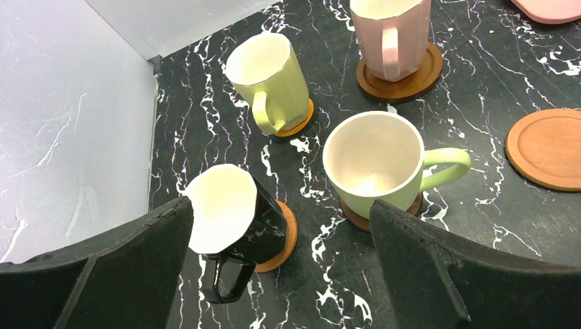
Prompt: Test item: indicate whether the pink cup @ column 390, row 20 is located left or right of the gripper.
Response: Right.

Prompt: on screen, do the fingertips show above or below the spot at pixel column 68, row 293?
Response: Above.

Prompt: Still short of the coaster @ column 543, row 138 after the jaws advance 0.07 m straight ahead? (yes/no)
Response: Yes.

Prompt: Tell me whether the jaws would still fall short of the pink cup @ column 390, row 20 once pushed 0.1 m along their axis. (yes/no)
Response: Yes.

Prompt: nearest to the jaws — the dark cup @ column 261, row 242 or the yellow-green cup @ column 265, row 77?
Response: The dark cup.

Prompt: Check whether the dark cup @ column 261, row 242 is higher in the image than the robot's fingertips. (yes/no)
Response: No.

